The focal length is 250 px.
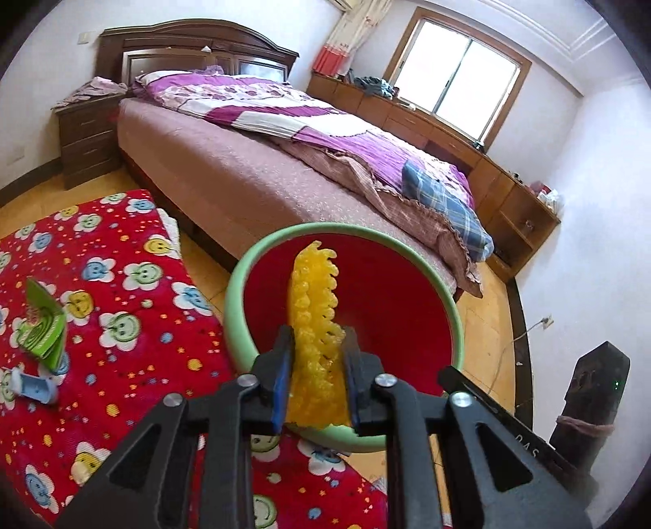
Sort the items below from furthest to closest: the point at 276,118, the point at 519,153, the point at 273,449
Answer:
the point at 519,153 > the point at 276,118 > the point at 273,449

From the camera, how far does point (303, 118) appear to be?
1.152 metres

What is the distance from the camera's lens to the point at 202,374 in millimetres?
146

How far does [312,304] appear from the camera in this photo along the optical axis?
123mm

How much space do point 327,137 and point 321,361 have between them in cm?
80.6

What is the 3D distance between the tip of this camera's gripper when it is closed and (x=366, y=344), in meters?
0.262

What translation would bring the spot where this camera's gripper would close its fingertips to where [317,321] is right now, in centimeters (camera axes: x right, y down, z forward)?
(-0.2, -1.0, -1.5)

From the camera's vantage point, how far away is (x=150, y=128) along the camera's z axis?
0.767m

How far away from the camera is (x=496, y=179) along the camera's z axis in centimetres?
196.6

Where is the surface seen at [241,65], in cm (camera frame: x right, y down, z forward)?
(-73.2, -184.4, 162.2)

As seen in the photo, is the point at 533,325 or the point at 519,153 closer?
the point at 533,325

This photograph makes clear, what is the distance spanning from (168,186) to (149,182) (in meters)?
0.246

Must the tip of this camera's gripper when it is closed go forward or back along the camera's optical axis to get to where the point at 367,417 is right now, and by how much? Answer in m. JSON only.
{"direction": "back", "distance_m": 0.066}

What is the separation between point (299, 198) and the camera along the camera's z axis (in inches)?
24.07

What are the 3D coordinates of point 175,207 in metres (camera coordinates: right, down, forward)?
(-0.609, -0.255, 0.887)

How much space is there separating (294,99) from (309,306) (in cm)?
211.1

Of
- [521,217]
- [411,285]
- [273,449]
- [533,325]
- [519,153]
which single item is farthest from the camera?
[519,153]

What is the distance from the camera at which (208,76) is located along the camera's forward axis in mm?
1184

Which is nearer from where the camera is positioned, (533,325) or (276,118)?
(276,118)

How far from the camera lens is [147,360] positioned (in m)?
0.136

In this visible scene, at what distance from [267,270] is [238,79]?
1.943 meters

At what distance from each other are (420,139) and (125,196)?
2844 millimetres

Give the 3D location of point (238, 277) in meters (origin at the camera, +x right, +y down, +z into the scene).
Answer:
(-0.068, 0.007, 0.194)

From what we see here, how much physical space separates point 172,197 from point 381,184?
80.5 centimetres

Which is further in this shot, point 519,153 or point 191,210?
point 519,153

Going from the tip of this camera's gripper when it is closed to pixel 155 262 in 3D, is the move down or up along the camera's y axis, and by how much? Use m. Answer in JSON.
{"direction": "up", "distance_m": 0.041}

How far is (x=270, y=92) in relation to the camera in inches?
58.95
